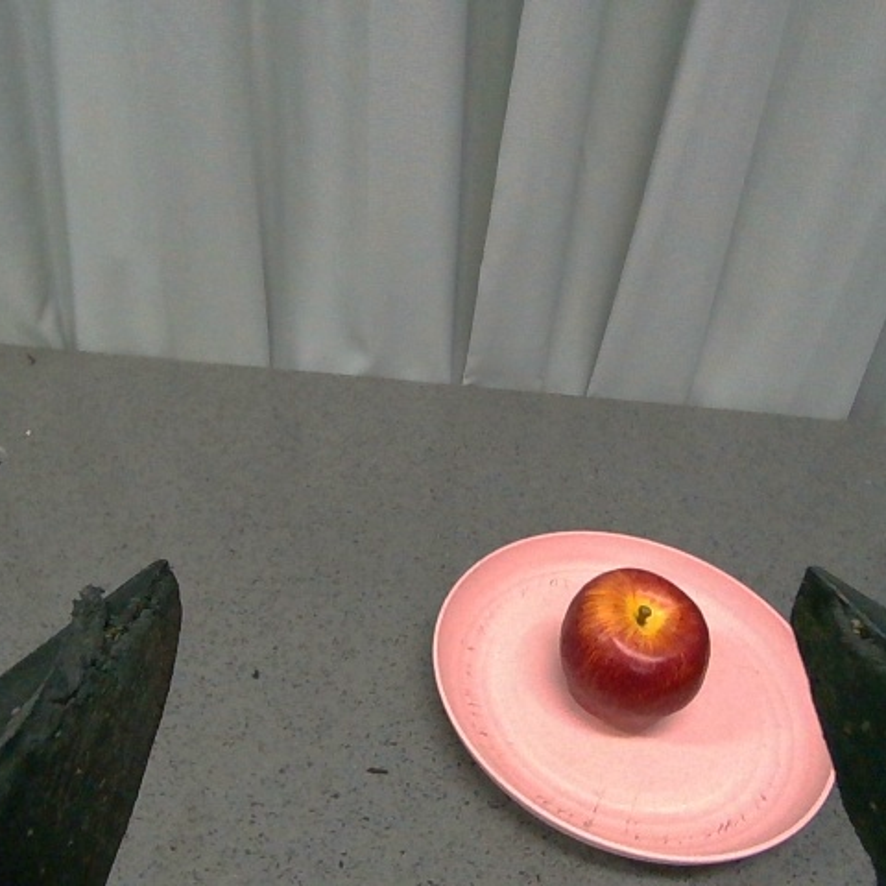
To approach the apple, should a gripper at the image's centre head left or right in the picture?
right

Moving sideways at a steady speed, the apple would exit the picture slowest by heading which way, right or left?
left

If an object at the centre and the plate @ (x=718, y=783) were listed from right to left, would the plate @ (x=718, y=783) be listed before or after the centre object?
before

